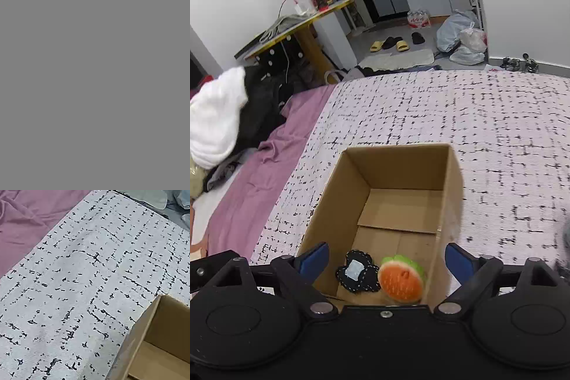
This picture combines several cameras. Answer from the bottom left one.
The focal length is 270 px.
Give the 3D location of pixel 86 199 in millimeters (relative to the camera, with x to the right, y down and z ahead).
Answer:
(-20, -206, 630)

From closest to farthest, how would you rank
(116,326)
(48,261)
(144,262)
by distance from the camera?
(116,326) < (48,261) < (144,262)

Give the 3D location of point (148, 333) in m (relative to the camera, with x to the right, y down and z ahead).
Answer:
(0.076, 0.068, 0.378)

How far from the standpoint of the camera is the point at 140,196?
166.4cm

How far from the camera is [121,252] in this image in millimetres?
532

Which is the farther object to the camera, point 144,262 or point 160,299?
point 144,262

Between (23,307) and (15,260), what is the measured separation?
111 mm

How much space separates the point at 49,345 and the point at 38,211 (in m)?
0.34

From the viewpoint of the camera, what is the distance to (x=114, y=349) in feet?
1.20

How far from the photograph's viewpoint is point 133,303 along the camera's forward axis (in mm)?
440

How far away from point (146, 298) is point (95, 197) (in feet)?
1.03

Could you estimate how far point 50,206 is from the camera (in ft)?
1.92

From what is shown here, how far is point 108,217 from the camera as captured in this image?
597mm

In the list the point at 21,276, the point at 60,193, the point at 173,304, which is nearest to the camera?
the point at 173,304

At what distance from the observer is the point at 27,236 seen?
1.670 ft

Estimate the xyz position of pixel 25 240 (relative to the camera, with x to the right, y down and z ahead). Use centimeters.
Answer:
(-13.0, -8.7, 50.0)

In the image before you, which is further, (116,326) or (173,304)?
(116,326)

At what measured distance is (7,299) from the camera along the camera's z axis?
1.280 ft

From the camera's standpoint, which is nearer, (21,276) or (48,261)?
(21,276)

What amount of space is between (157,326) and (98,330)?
8.2cm

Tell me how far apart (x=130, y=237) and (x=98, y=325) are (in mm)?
259

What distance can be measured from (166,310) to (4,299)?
0.764 feet

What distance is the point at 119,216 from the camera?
0.62 meters
